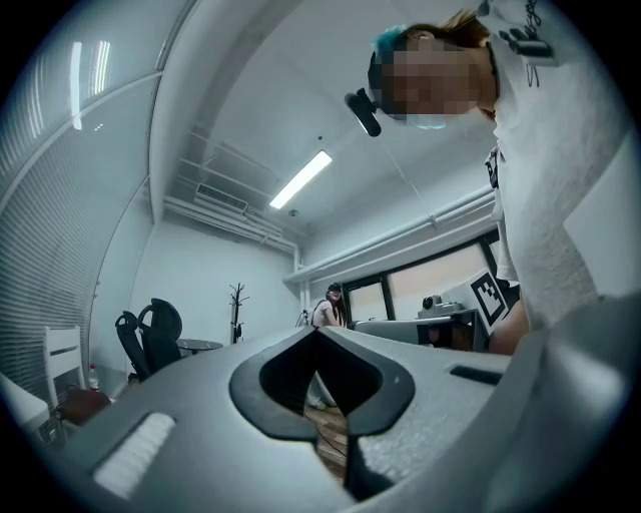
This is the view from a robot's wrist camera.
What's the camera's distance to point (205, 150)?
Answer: 177.5 centimeters
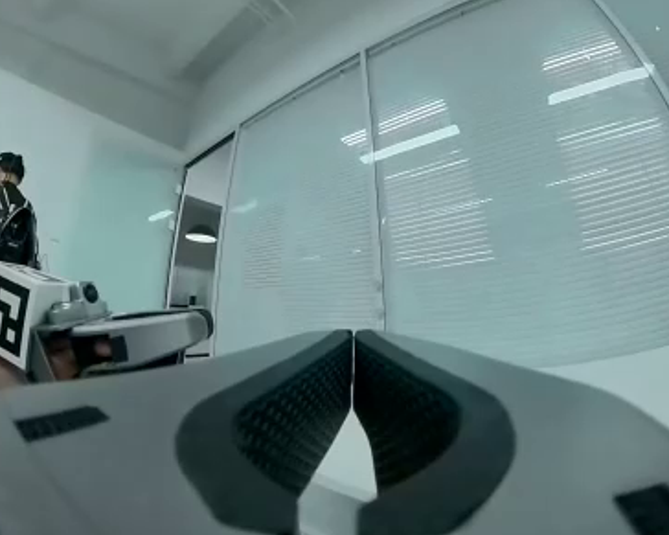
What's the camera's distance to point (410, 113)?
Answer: 98.9 centimeters
